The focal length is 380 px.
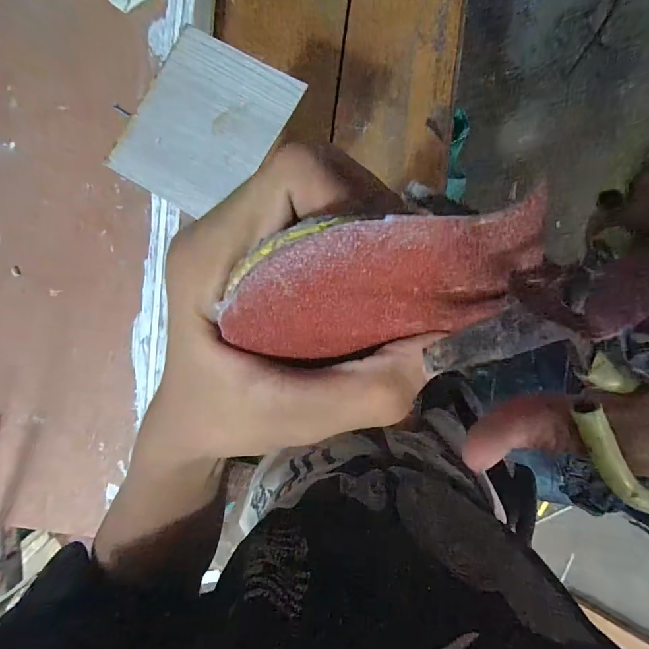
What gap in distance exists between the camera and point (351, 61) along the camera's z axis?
55.0 cm

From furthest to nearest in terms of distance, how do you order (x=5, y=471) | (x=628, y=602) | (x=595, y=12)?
1. (x=595, y=12)
2. (x=628, y=602)
3. (x=5, y=471)

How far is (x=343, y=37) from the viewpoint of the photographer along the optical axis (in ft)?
1.835

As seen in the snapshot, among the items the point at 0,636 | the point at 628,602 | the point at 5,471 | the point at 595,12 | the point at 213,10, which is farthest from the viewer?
the point at 595,12

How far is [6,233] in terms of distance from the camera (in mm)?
531

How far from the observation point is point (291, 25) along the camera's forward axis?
0.574 meters

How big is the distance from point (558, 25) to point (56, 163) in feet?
5.279

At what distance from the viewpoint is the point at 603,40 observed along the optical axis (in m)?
1.237

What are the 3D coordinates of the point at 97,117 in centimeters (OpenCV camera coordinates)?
(-33.7, -30.6, 55.6)

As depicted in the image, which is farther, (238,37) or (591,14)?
(591,14)

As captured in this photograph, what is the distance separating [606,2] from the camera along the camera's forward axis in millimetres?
1192

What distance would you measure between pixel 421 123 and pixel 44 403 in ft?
2.113

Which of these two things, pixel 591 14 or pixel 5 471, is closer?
pixel 5 471

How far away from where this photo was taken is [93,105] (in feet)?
1.811

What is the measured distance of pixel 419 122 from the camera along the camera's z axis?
524 mm

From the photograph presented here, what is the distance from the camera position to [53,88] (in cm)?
52.4

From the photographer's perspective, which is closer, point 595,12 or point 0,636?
point 0,636

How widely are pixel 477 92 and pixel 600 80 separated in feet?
1.341

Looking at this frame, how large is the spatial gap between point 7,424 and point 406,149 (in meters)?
0.662

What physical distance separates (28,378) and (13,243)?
0.637ft

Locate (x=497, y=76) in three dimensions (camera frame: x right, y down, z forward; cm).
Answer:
(60.5, -86.7, 131.1)

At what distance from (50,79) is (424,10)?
0.537 m

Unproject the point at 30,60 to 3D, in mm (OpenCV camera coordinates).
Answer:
(-399, -358, 509)
